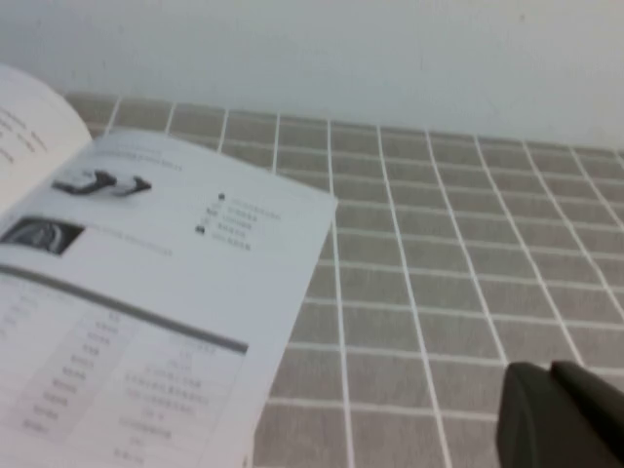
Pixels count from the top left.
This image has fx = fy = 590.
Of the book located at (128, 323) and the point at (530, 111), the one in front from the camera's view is the book located at (128, 323).
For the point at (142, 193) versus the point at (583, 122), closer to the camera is the point at (142, 193).
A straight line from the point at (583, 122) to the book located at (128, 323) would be 48 centimetres long.
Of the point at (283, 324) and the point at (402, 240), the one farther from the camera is the point at (402, 240).
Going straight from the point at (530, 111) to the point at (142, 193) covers 37 centimetres.
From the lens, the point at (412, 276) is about 39 centimetres away.
